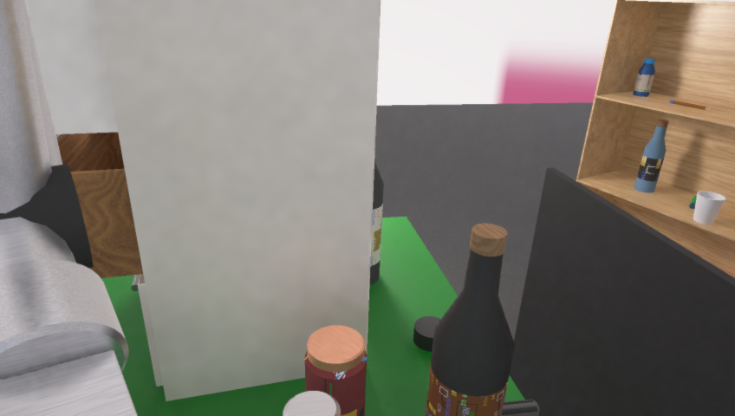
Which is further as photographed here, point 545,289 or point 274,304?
point 545,289

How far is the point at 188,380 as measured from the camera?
0.62m

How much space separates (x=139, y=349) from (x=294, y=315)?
26.3 centimetres

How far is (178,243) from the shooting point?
1.794 ft

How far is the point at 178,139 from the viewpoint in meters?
0.50

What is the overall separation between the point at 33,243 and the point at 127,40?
25.5 cm

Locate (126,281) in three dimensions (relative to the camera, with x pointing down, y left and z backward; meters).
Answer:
(0.131, 0.429, -0.875)

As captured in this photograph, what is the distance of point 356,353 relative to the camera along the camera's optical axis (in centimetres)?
51.5

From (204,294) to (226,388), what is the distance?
5.89 inches

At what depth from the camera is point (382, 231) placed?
3.565ft

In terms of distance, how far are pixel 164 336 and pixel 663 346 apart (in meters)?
0.82

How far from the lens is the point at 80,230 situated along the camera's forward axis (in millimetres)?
301

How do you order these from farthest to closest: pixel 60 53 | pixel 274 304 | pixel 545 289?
pixel 545 289, pixel 274 304, pixel 60 53

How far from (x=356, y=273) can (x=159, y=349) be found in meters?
0.26

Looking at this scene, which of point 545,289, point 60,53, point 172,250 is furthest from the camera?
point 545,289

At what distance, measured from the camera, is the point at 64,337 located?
0.754ft

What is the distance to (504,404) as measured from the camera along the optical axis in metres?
0.61

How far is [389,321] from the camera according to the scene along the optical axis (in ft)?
2.60

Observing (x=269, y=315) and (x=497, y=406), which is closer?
(x=497, y=406)

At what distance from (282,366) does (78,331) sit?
44.9 centimetres

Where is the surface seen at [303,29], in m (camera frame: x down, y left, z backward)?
(-0.179, 0.064, -0.492)

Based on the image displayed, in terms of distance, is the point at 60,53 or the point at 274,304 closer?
the point at 60,53

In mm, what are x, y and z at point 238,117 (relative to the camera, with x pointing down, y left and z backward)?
(-94, 134, -510)
